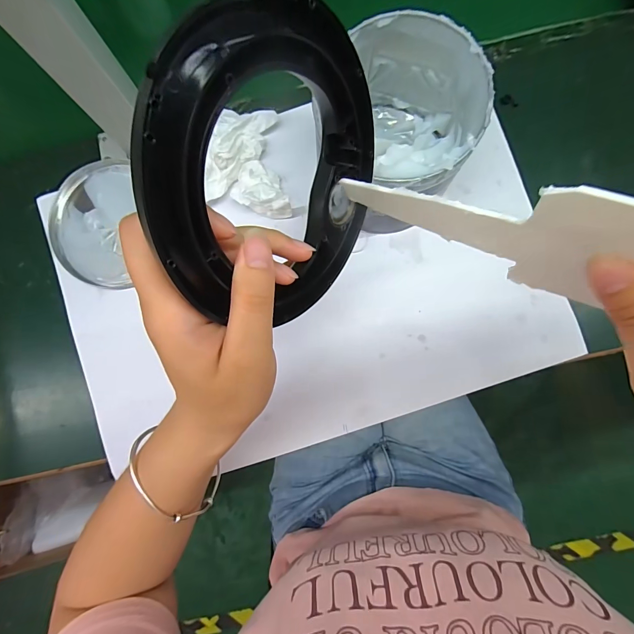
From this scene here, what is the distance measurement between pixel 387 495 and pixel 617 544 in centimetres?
116.1

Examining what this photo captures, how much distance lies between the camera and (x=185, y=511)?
22.1 centimetres

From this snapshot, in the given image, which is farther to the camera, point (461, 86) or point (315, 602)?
point (461, 86)

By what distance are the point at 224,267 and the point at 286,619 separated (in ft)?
0.695

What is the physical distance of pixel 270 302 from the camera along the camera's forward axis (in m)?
0.156

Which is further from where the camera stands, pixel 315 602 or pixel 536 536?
pixel 536 536

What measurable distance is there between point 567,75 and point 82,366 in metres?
0.572

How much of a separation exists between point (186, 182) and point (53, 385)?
1.122 ft

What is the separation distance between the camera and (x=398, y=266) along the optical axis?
341 millimetres

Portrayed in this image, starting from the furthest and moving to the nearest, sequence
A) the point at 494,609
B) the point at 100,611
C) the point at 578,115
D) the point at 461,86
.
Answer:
the point at 578,115, the point at 461,86, the point at 100,611, the point at 494,609

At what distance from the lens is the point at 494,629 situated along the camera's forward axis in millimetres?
175

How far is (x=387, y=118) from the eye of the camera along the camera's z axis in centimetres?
36.0

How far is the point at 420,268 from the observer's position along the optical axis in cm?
33.8

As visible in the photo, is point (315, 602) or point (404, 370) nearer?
point (315, 602)

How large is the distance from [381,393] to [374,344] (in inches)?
1.90

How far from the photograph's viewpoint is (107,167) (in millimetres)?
365

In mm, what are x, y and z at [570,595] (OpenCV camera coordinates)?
(147, 162, 190)

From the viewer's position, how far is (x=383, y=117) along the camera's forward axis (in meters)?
0.361

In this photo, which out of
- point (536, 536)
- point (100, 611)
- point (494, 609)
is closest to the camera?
point (494, 609)

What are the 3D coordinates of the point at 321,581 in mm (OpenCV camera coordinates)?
(3, 172, 214)

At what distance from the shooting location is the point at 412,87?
1.067ft

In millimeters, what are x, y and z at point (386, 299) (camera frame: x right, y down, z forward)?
(70, -17, 341)

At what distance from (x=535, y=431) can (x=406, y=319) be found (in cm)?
98.2
